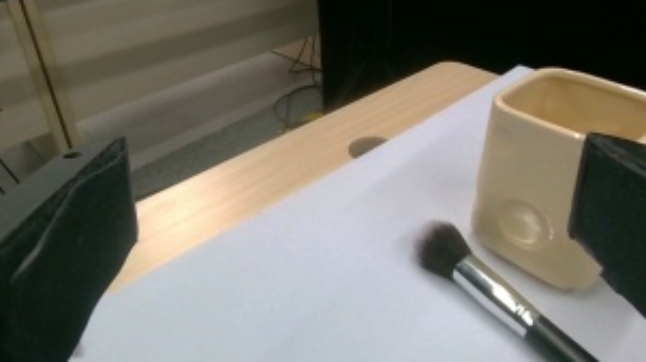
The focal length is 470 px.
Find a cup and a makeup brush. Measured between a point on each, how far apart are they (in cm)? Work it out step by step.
Cup: at (561, 103), depth ~ 31.4 cm
Makeup brush: at (445, 255), depth ~ 28.8 cm
Offset across the image ~ 12.9 cm
Depth offset = 31.4 - 28.8 = 2.6 cm
Total distance = sqrt(offset across the image**2 + depth offset**2) = sqrt(12.9**2 + 2.6**2) = 13.2 cm
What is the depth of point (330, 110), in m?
1.532
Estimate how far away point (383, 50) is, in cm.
145.8
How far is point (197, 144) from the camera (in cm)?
173.0
